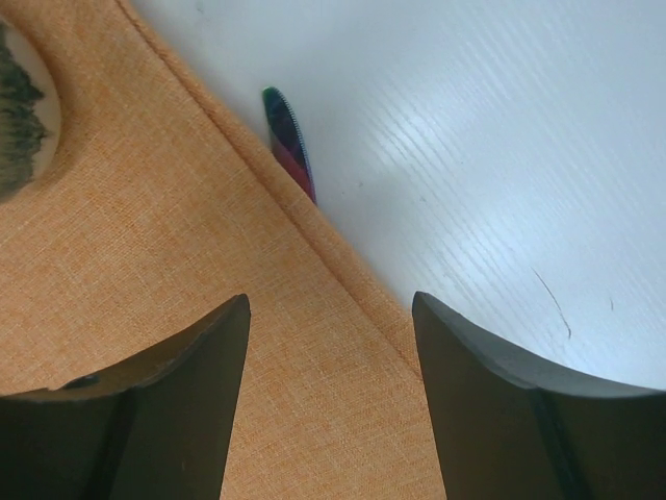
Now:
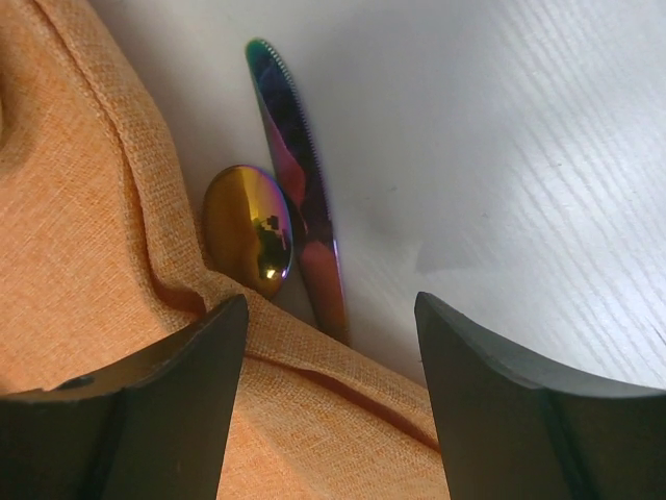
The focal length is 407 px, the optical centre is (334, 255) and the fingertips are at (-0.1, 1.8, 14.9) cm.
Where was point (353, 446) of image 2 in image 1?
[348, 397]
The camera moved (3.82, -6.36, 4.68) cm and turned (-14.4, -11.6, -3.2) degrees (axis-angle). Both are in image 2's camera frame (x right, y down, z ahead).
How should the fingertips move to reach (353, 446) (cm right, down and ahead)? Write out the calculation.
Same point in image 1: (348, 397)
Lens distortion: small
With the camera's turn undone = (348, 397) rotated by (14.4, 11.6, 3.2) degrees = (425, 294)
Shift in y = 294 - 446 = -152 px
Pixels from centre = 294 - 255 = 39 px
Depth = (focal length * move down - pixels from centre * move ahead) / shift = (407 * (-6.36) - 39 * 4.68) / (-152) = (-2588.52 - 182.52) / (-152) = -2771.04 / (-152) = 18.2 cm
Right of the camera = (x - centre x) * depth / focal length = (353 - 334) * 18.2 / 407 = 0.8 cm
Down from the camera = (y - centre y) * depth / focal length = (446 - 255) * 18.2 / 407 = 8.5 cm
Offset = (right, down, depth) - fingertips = (0.8, 8.5, 18.2) - (-0.1, 1.8, 14.9) = (0.9, 6.7, 3.3) cm
Is that point where the fingertips would close? no
